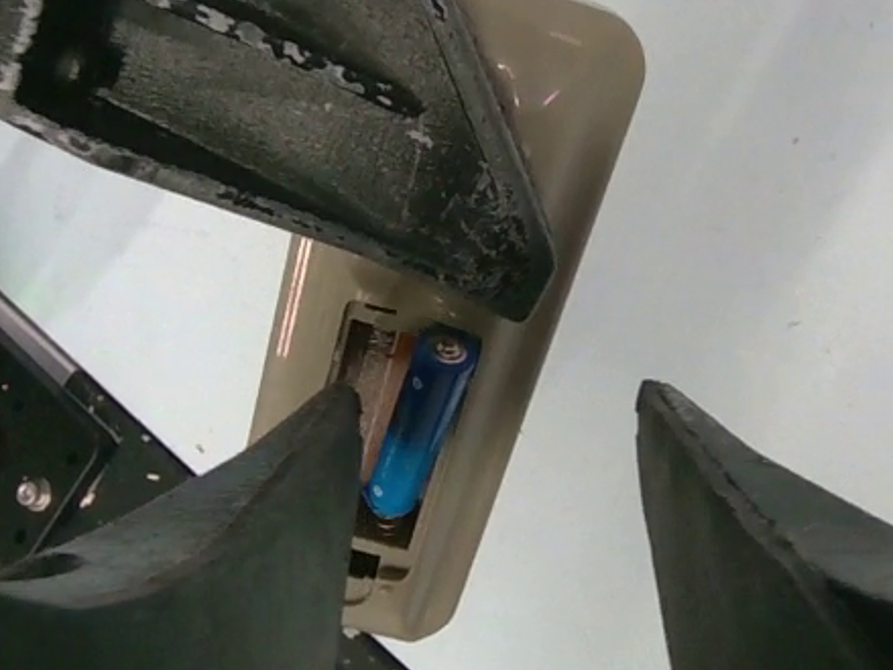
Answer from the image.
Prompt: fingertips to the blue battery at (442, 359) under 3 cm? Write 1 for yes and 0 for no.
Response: 1

